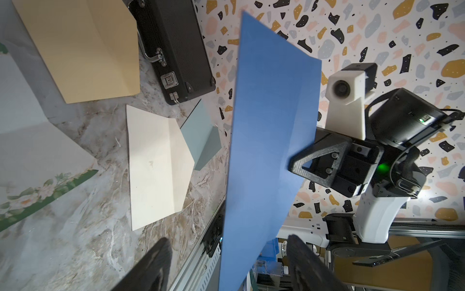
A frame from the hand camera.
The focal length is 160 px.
Shifting the gripper to the camera's left: is that moving closer to the tan envelope near 82,50? -> Yes.
Should someone behind the camera, looking the same way, grab the tan envelope near 82,50 with their right or left hand if they want to reach across their body? -> Right.
